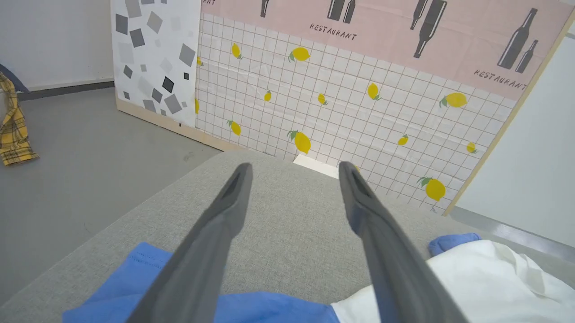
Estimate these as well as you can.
1. For the surface at (465, 31) and the surface at (90, 55), which is farther from the camera? Format: JSON
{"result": "surface at (90, 55)"}
2. Where along the depth axis is the surface at (531, 80), counting from the camera, in cm? Format: JSON
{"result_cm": 65.6}
3. From the viewpoint of this shot, is the surface at (99, 253) under 10 centimetres away? Format: JSON
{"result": false}
4. In this picture, how far from the camera is the surface at (285, 38), in cm? Format: JSON
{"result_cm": 84.3}
5. Is the surface at (315, 277) nearer to the camera than the surface at (498, 171), or the other way round? Format: JSON
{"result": "surface at (315, 277)"}
